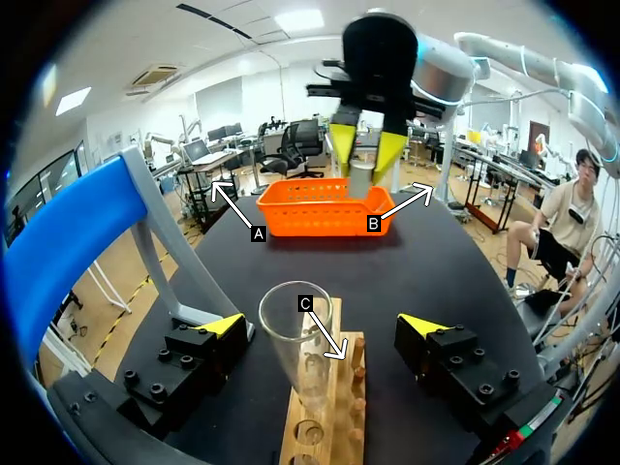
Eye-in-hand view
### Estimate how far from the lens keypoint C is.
217 mm

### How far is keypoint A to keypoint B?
2966 mm

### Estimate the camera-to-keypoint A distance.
2569 mm

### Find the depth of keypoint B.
2370 mm

